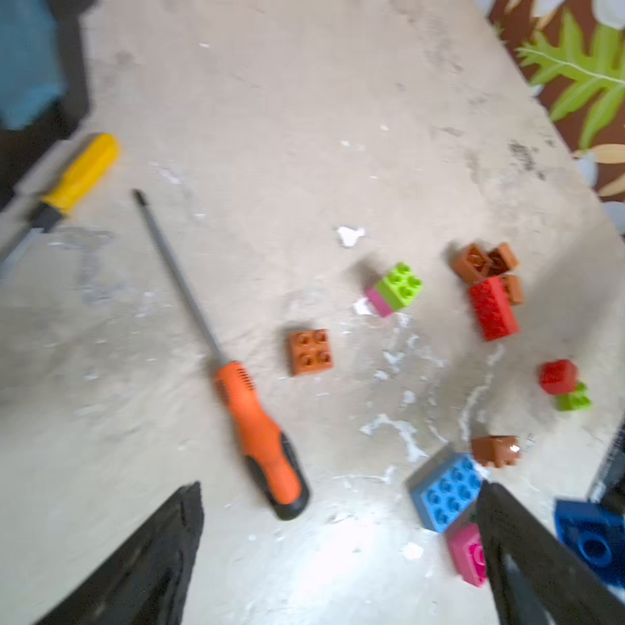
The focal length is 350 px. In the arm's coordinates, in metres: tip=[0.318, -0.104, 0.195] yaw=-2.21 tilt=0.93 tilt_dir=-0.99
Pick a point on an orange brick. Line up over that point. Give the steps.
Orange brick: pixel (310, 352)
Spot straight below the gripper: (235, 476)
Error right in the image ≈ 0.047 m
Error up in the image ≈ 0.086 m
Image right, in the arm's axes = (cos(yaw), sin(yaw)) = (cos(-2.21), sin(-2.21)) = (-0.597, -0.803)
Image up, in the arm's axes = (-sin(yaw), cos(yaw)) = (0.803, -0.597)
Move = error right × image right + error up × image up = 0.047 × (-0.597, -0.803) + 0.086 × (0.803, -0.597) = (0.041, -0.089) m
Target = tip + move = (0.318, -0.104) + (0.041, -0.089) = (0.359, -0.193) m
Distance to move = √(0.041² + (-0.089)²) = 0.098 m
Lined up already (within 0.02 m)? 0.098 ≥ 0.02, so no
